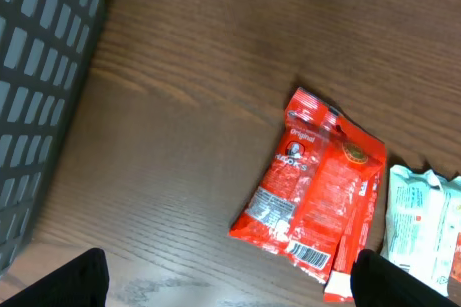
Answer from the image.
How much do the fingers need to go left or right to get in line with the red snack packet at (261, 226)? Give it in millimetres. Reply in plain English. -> Probably 34 millimeters right.
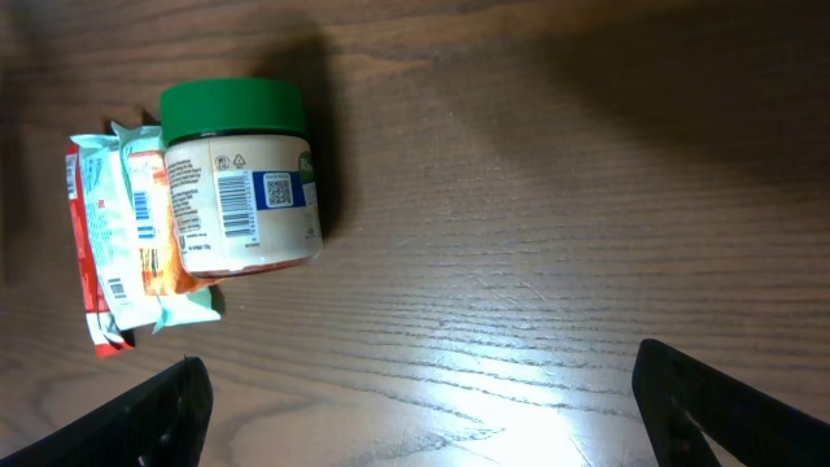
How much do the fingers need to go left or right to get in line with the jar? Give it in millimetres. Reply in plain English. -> Probably 75 millimeters left.
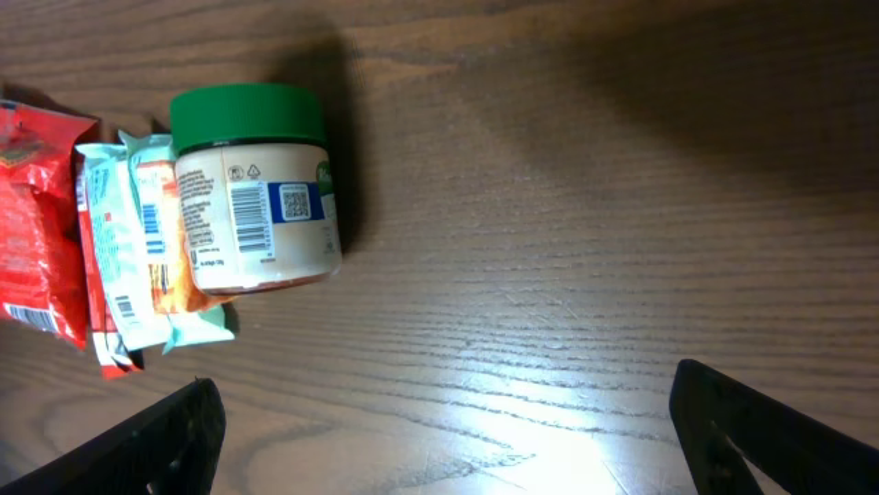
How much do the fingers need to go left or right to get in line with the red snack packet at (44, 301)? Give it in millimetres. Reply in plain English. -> Probably 260 millimeters left.
